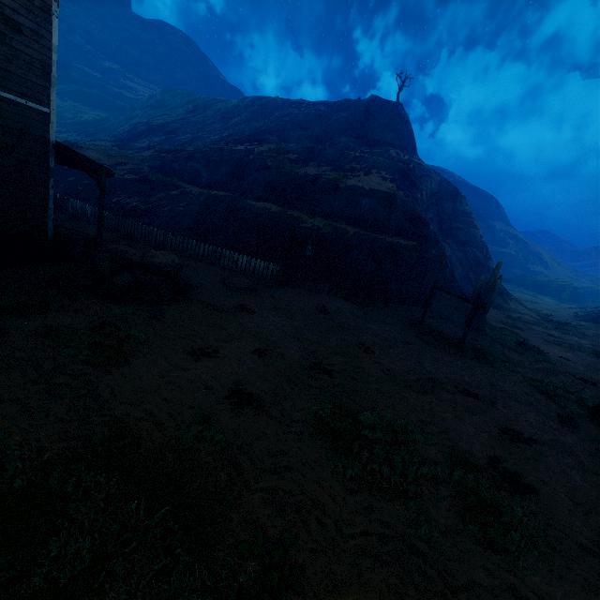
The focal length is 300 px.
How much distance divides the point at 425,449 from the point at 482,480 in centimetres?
106

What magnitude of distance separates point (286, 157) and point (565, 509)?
30.4 m

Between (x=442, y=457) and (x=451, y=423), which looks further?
(x=451, y=423)

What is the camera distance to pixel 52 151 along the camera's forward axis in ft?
32.2

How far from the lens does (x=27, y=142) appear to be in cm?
915

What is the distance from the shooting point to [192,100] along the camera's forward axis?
59.8 metres

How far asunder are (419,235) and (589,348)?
1457 centimetres

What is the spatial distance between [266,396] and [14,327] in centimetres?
573

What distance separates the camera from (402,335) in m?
13.2

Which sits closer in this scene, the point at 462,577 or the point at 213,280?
the point at 462,577

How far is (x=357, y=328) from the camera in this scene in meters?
12.5

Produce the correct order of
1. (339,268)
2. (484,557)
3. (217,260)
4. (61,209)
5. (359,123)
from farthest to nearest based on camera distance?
(359,123)
(61,209)
(339,268)
(217,260)
(484,557)

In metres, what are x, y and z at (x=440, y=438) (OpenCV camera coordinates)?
(3.12, 3.08, 6.68)

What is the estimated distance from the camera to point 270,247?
1784cm

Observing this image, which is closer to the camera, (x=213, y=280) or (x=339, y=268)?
(x=213, y=280)

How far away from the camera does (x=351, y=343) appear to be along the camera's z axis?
35.0 ft

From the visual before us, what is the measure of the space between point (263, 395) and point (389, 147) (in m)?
36.7

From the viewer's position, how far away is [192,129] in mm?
45500

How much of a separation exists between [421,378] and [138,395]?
26.0 ft

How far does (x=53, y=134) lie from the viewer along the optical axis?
31.9ft

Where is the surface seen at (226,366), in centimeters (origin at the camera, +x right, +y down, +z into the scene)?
(-177, 159, 721)

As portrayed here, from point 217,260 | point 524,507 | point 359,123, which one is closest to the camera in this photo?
point 524,507

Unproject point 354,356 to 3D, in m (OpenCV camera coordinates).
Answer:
(1.77, 1.83, 9.68)
